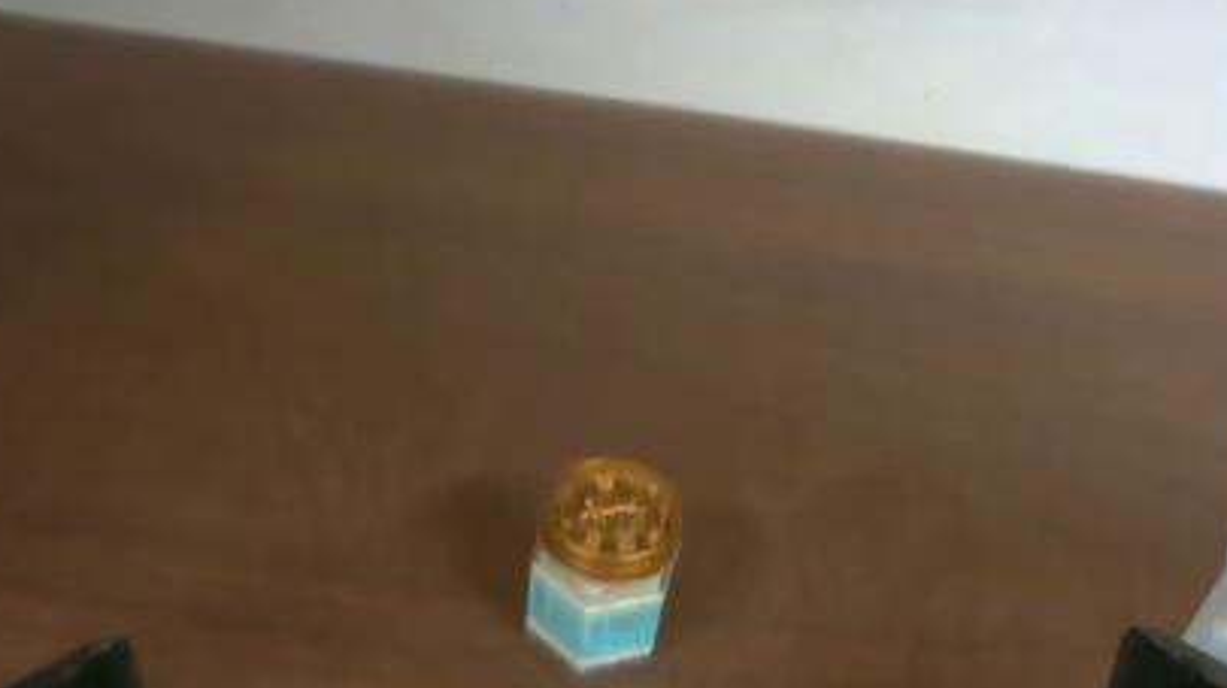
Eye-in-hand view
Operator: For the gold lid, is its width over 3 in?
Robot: no
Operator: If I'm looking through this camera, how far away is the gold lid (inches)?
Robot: 10.6 in
